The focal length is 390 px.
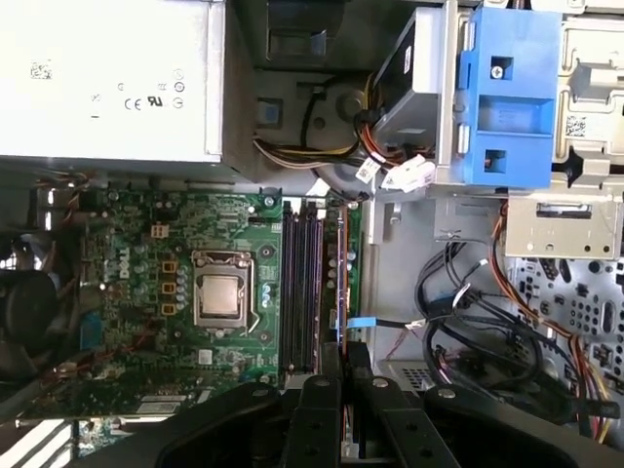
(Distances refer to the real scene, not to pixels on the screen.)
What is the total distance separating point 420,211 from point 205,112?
0.229m

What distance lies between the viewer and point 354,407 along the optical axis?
12.4 cm

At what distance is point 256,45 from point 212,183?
0.394ft

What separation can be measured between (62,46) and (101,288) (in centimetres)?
20.4

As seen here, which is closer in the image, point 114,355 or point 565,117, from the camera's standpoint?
point 565,117

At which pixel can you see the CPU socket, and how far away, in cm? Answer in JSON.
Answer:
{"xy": [222, 297], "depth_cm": 33.2}

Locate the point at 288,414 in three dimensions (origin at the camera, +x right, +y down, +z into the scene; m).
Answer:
(-0.007, 0.049, 0.107)

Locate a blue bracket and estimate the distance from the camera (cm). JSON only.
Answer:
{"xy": [512, 97], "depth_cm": 18.0}

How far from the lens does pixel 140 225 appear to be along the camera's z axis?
1.080 ft

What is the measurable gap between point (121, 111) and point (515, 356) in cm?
36.4

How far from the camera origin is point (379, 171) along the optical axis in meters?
0.335

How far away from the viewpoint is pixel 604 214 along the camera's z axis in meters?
0.194

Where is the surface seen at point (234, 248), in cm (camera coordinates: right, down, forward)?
(-6.7, 0.9, 33.3)

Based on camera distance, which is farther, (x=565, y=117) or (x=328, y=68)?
(x=328, y=68)

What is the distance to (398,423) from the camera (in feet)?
0.293

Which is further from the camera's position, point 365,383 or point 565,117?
point 565,117

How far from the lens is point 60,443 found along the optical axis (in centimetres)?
32.2

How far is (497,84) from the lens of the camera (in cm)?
17.9

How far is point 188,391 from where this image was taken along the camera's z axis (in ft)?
0.985
